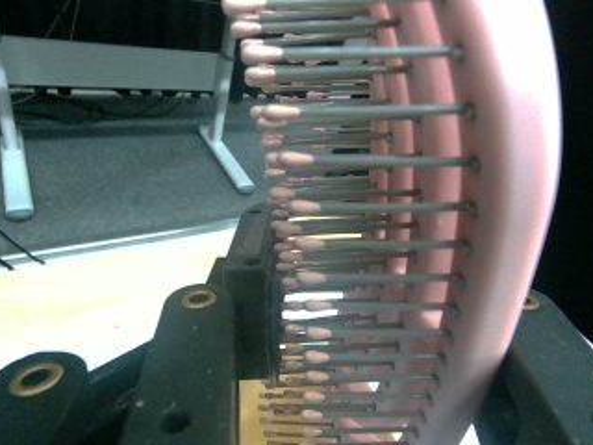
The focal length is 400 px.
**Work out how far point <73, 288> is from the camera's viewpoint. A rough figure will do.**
0.3 meters

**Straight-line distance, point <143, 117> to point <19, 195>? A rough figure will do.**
0.7 meters

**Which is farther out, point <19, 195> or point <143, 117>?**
point <143, 117>

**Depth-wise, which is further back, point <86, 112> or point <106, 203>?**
point <86, 112>

